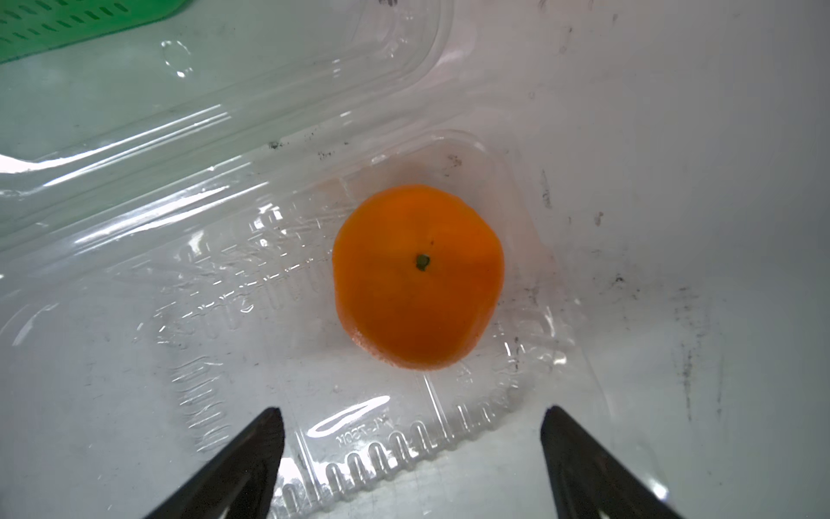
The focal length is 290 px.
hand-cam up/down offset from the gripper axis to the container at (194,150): 6.4 cm up
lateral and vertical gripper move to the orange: 0.1 cm right; 4.0 cm up
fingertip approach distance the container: 11.0 cm
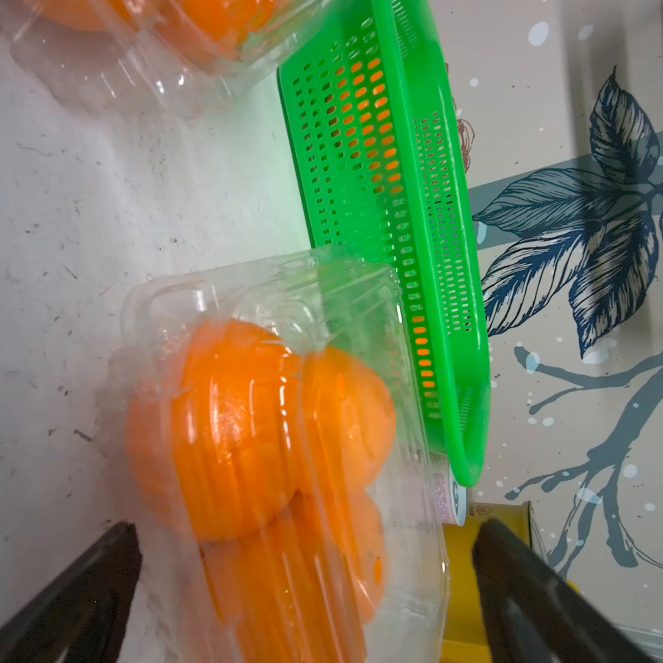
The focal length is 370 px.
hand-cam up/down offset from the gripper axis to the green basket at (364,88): 11.0 cm up
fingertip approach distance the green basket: 21.9 cm
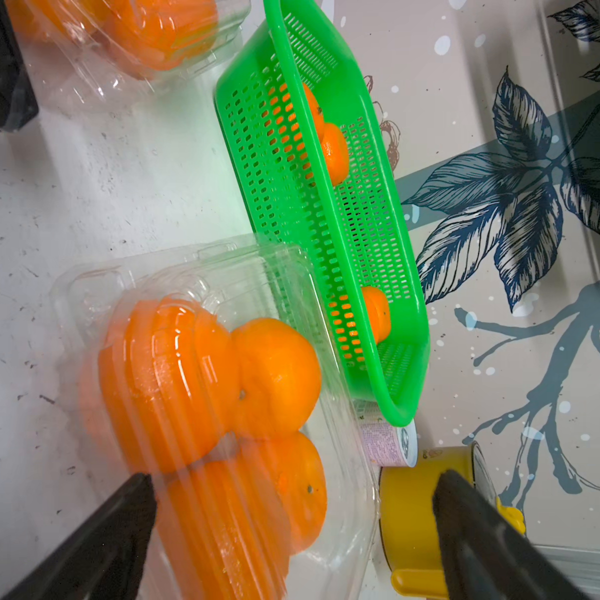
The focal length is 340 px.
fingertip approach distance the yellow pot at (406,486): 22.1 cm
